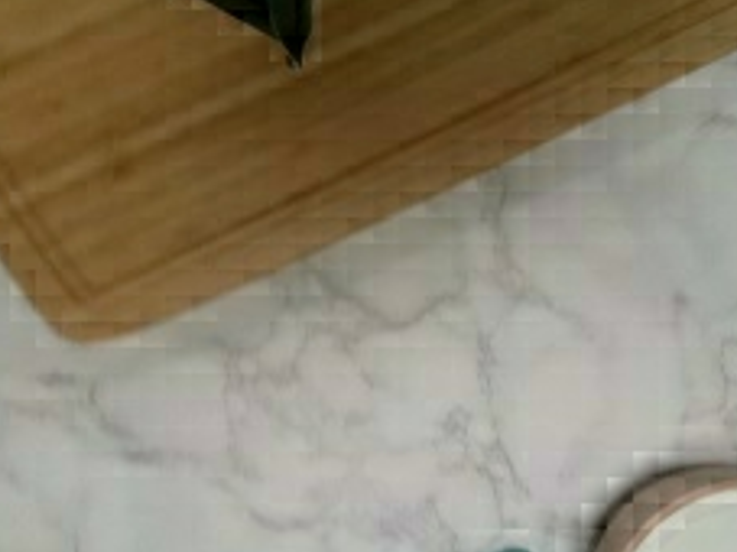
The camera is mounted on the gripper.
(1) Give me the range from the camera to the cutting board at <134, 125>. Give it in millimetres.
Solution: 424
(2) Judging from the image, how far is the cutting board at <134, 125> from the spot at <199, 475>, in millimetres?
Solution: 154
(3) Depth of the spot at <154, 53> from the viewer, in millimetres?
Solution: 423
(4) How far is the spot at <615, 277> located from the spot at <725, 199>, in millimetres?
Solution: 57
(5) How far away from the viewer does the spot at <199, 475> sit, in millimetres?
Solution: 437
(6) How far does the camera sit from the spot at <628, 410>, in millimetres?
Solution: 430
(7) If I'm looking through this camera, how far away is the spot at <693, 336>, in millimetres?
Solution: 429
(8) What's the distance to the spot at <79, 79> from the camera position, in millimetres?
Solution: 424
